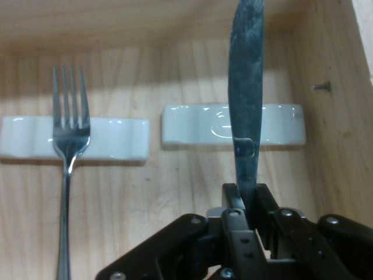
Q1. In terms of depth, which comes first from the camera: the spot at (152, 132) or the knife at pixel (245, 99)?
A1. the knife at pixel (245, 99)

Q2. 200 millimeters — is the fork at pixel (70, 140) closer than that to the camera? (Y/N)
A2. N

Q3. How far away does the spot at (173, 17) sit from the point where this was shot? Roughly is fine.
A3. about 278 millimeters

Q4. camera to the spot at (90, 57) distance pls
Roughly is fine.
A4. about 309 millimeters

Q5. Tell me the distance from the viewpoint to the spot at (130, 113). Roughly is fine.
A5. about 299 millimeters

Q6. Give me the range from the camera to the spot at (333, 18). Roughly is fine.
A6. about 247 millimeters

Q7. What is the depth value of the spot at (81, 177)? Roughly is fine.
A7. about 284 millimeters

